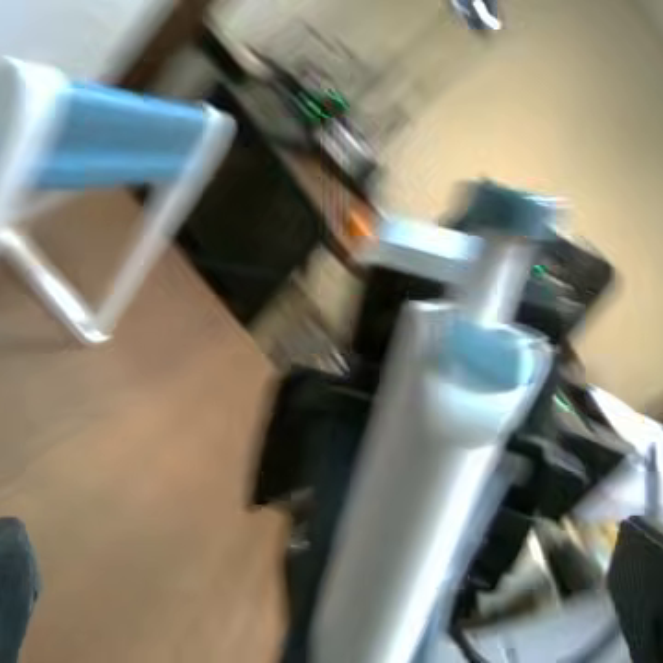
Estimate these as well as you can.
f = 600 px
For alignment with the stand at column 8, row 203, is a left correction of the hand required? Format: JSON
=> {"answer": true}
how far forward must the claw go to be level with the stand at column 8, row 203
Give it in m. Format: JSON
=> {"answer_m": 0.259}
